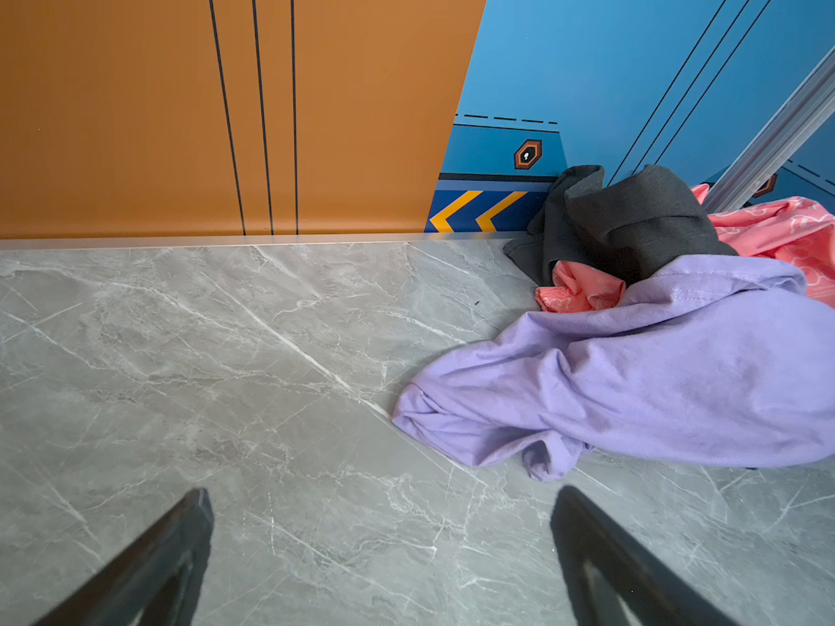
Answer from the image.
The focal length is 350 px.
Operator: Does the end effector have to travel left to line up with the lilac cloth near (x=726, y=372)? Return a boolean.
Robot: False
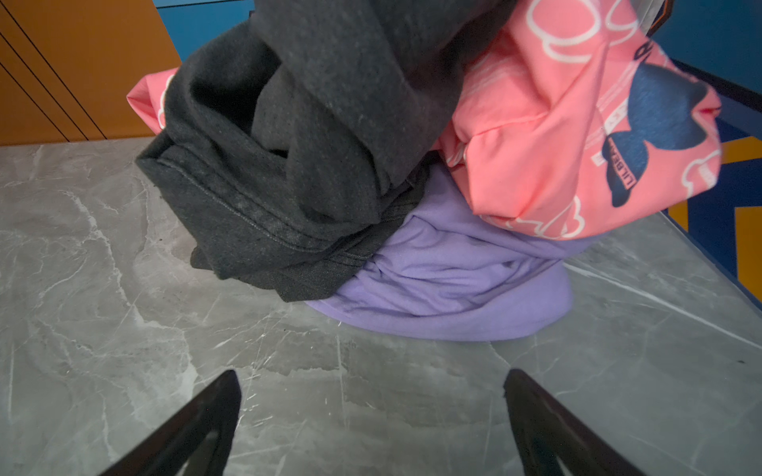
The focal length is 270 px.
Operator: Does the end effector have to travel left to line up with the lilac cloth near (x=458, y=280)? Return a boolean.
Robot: False
